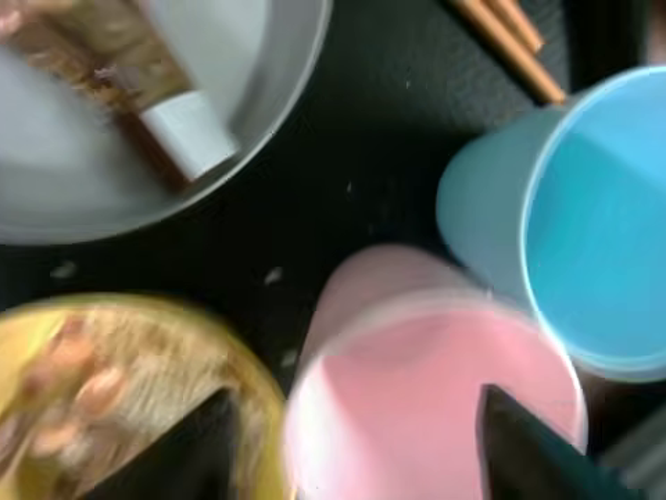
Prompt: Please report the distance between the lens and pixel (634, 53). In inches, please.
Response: The depth is 6.6in.

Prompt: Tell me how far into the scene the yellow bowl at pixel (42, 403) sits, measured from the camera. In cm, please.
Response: The depth is 17.2cm.

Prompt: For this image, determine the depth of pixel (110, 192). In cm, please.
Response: Its depth is about 16.3cm.

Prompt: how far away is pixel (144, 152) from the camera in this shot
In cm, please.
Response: Maybe 14.6cm.

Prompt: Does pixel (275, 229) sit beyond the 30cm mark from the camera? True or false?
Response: False

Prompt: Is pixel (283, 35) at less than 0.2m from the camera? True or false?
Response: True

